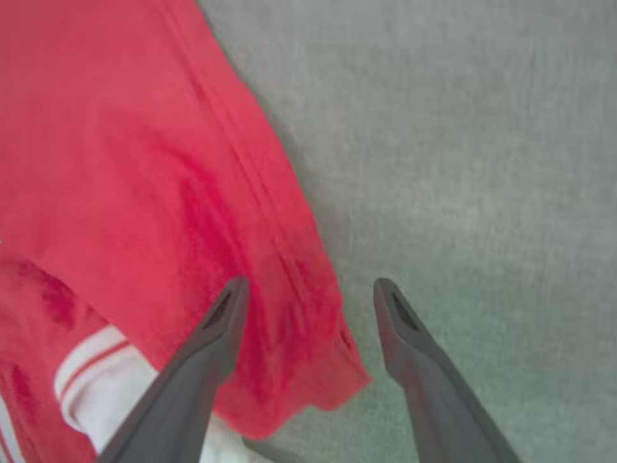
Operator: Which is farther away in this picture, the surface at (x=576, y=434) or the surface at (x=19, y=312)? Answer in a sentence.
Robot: The surface at (x=19, y=312) is further.
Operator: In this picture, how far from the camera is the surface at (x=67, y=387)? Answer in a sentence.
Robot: It's about 122 mm away.
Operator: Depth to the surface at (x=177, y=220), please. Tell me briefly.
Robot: Maybe 127 mm.
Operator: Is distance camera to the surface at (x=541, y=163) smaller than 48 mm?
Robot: no
